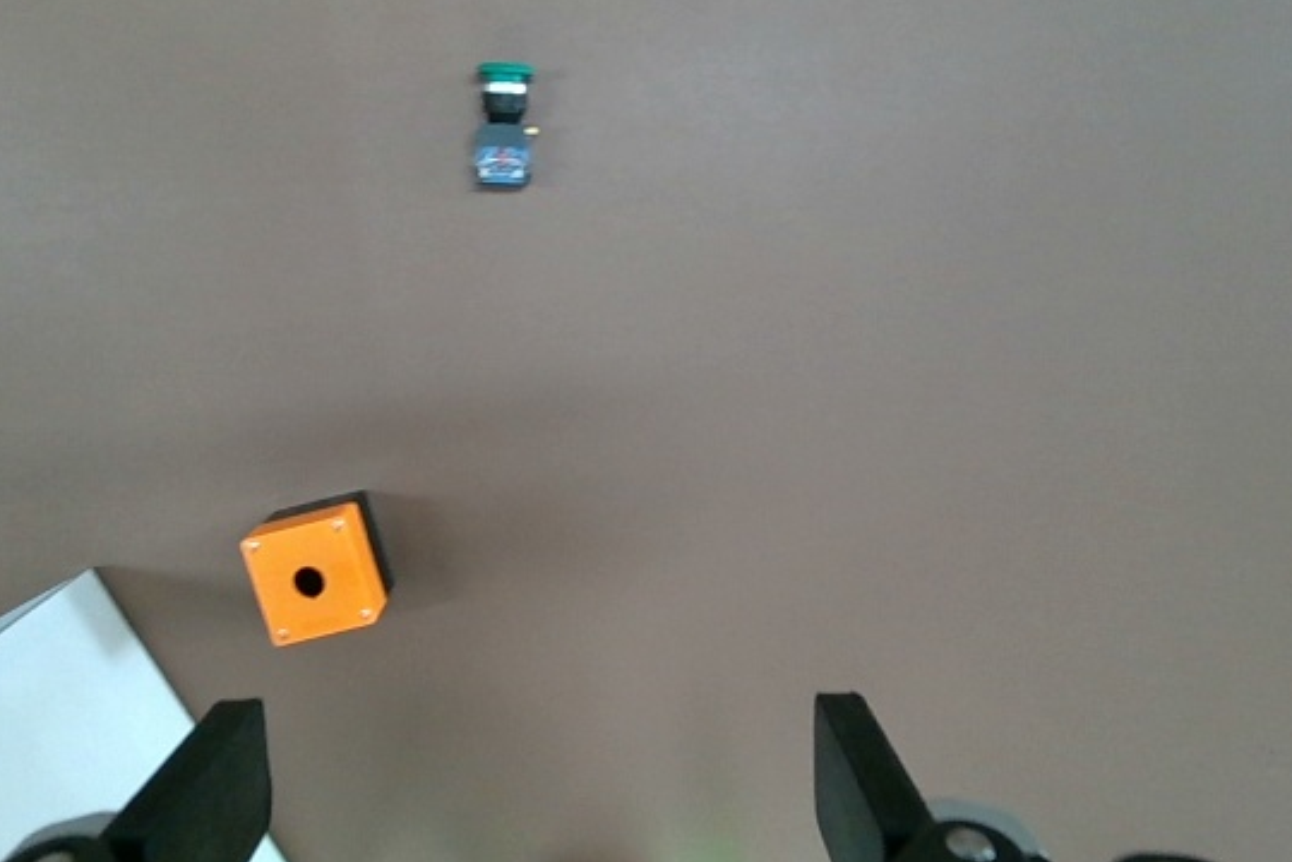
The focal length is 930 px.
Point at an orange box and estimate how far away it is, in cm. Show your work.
Position in the image: (318, 567)
Edge pixels: (298, 507), (338, 633)
Apparent span = √((338 - 298)² + (633 - 507)²) = 132 px
Real span ≈ 9.0 cm
Distance from the camera = focal length × real span / apparent span = 930 × 9.0 / 132 = 63.4 cm
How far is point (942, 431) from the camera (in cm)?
67.3
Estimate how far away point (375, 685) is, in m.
0.70
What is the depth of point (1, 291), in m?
0.65
